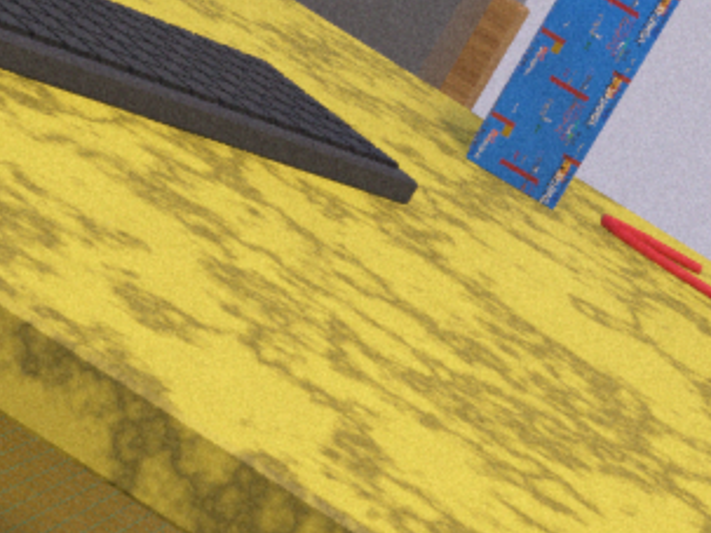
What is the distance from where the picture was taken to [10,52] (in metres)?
0.927

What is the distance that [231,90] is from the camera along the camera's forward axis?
1063 millimetres

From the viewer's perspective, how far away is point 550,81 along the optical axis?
1.372 meters

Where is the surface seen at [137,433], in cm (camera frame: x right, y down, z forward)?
(-6.2, 4.7, 66.1)

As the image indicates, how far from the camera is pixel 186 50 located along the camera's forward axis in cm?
109.6

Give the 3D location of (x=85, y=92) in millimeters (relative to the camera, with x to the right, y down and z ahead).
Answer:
(-111, -72, 963)

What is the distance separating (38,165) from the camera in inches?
32.47

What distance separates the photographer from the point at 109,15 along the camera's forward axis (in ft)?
3.509

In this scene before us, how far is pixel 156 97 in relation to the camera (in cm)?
98.9

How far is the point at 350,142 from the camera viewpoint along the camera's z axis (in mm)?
1111

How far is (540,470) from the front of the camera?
2.662ft
